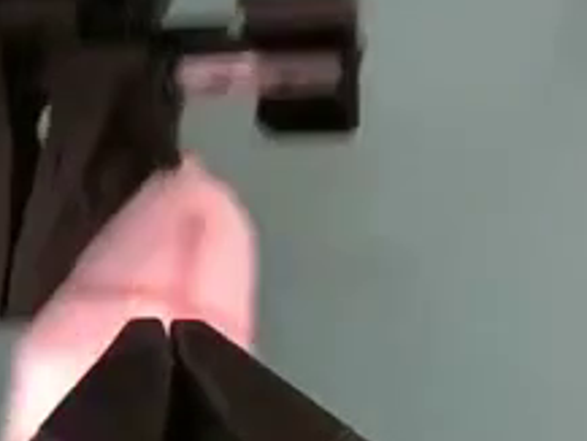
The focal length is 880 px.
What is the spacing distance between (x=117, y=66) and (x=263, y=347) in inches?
5.07

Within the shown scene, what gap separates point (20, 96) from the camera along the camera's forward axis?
24.5 centimetres

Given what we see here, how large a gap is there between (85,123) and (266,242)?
0.487ft

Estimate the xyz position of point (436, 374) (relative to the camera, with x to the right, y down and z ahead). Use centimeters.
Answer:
(4.7, 5.3, 32.1)

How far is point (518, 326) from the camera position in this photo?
341 mm

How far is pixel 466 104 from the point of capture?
1.521 ft

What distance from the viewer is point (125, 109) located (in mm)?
245

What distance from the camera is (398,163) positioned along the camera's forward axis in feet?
1.385

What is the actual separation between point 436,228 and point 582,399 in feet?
0.311

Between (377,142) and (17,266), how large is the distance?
246 millimetres

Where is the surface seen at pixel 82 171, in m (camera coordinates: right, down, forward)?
(-0.058, -0.013, 0.234)

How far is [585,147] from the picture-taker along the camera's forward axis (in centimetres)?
43.4

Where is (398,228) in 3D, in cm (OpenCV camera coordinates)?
(4.1, 0.3, 38.3)

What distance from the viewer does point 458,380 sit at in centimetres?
31.9

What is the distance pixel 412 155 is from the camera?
428mm

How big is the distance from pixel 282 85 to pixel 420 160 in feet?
0.565

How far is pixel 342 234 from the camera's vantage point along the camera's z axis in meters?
0.381

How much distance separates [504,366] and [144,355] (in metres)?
0.250
